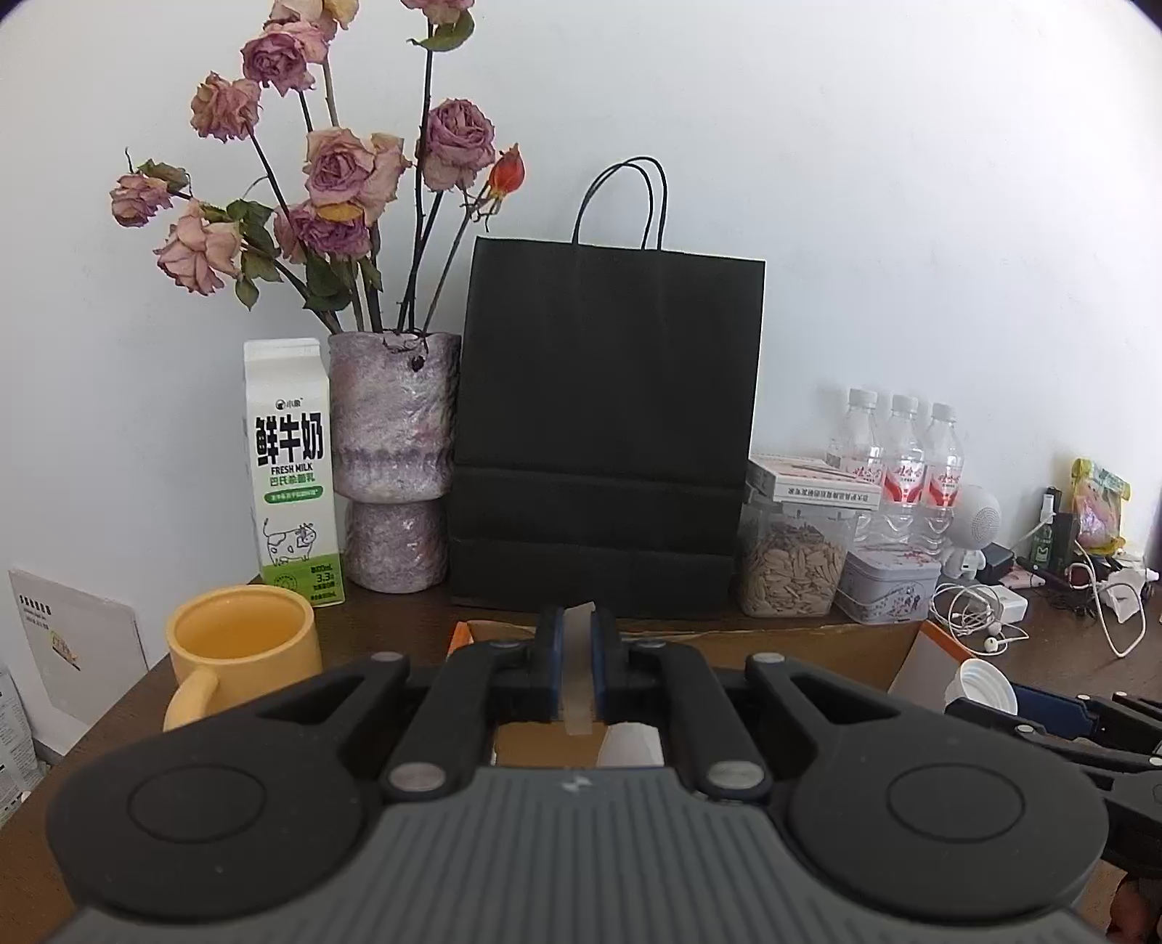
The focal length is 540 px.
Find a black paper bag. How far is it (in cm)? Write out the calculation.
Position in the image: (603, 436)
Edges: (461, 372), (753, 398)
Size in the image = sqrt((753 - 461)^2 + (398 - 372)^2) = 293 px
Real size: about 24.8 cm
Depth = focal length * real size / size in the image = 540 * 24.8 / 293 = 45.7 cm
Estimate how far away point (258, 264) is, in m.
0.36
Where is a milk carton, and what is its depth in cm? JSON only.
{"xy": [291, 473], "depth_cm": 39.9}
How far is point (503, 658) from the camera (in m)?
0.10
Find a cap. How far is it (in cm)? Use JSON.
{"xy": [981, 687], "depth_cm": 18.1}
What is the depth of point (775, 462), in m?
0.50
